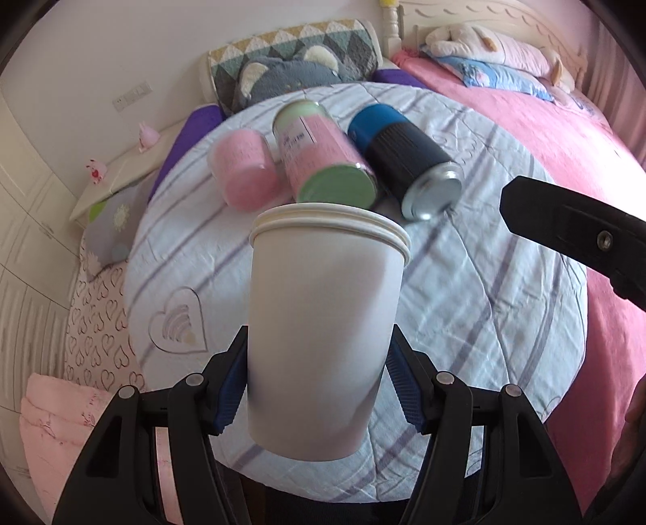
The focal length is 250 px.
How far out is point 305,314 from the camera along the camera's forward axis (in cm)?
8.3

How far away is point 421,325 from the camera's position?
15.9cm

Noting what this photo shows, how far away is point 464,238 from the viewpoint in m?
0.185

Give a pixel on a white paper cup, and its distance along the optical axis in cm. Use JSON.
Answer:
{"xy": [323, 323], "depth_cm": 8.2}

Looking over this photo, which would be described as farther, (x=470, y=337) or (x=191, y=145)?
(x=191, y=145)

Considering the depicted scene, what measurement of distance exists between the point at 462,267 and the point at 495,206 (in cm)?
8.6

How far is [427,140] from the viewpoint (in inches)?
6.69

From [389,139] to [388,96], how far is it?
0.744ft

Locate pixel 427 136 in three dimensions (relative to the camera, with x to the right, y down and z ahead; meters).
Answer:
(0.093, -0.109, 0.175)

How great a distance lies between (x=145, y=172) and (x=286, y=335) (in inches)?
45.80

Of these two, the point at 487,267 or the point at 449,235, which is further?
the point at 449,235

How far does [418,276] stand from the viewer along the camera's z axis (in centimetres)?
17.7

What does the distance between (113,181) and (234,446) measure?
1.381 metres

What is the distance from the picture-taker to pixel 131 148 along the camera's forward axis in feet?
3.439

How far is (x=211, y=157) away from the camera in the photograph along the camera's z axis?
222mm

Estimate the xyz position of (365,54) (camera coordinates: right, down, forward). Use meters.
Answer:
(0.193, -0.840, 0.713)

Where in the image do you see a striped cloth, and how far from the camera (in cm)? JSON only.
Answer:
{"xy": [485, 283], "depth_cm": 16.2}

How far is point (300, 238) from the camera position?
0.277ft

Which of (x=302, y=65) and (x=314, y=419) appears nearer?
(x=314, y=419)
